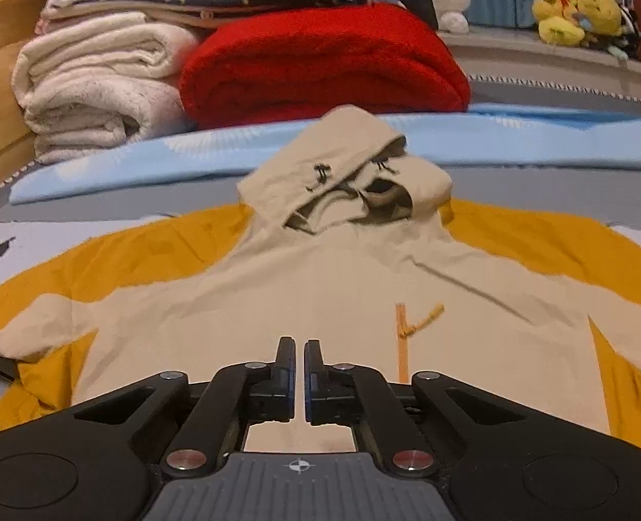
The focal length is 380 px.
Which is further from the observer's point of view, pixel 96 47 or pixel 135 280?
pixel 96 47

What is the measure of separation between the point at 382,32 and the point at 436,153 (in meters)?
0.239

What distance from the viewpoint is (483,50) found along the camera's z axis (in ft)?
3.164

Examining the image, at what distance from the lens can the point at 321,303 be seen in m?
0.349

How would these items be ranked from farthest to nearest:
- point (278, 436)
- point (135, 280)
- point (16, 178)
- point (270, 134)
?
point (16, 178), point (270, 134), point (135, 280), point (278, 436)

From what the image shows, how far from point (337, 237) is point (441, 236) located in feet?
0.375

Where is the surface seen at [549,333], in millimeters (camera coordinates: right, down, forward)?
(196, 62, 284)

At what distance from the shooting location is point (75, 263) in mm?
432

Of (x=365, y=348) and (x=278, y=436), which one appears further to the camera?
(x=365, y=348)

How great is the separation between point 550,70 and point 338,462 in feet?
4.232

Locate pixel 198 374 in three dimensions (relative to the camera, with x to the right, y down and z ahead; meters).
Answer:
(-0.100, 0.094, 0.297)

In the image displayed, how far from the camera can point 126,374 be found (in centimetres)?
29.7

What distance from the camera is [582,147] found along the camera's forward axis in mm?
561

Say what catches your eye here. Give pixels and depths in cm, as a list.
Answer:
- light blue sheet [560, 144]: 57.3 cm
- red blanket [320, 62]: 62.0 cm

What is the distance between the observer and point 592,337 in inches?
10.53

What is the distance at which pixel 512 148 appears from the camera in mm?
573

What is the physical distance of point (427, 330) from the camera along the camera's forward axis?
31.1 cm

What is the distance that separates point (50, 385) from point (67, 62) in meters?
0.875
